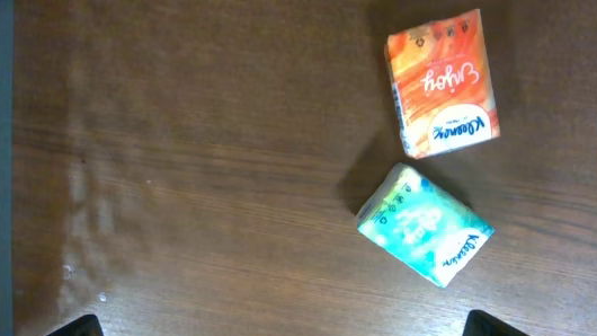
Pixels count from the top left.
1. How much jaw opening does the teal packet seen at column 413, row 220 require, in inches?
2.1 inches
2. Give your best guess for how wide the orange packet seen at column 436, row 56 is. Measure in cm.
5.5 centimetres
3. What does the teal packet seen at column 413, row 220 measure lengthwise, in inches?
3.0 inches
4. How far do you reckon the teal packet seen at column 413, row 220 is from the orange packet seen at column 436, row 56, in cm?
9.9 centimetres
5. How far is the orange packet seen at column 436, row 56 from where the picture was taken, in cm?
21.0 centimetres
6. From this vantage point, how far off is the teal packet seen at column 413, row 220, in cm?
23.5 centimetres
